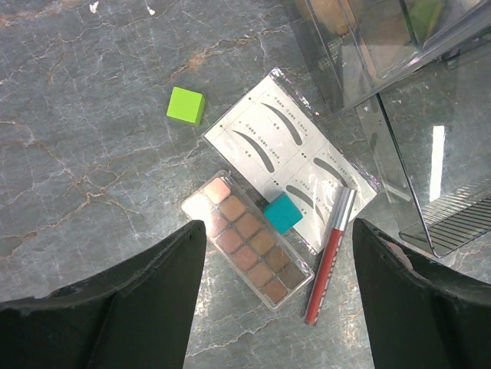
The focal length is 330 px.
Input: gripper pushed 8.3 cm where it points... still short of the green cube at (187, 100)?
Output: Yep
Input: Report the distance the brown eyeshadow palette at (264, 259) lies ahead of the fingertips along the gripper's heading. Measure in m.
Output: 0.061 m
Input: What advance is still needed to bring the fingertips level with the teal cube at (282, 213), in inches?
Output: 3.2 in
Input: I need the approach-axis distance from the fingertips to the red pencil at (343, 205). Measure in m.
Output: 0.099 m
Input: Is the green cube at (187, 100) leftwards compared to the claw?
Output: Yep
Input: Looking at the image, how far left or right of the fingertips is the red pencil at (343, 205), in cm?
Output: Right: 5.9 cm
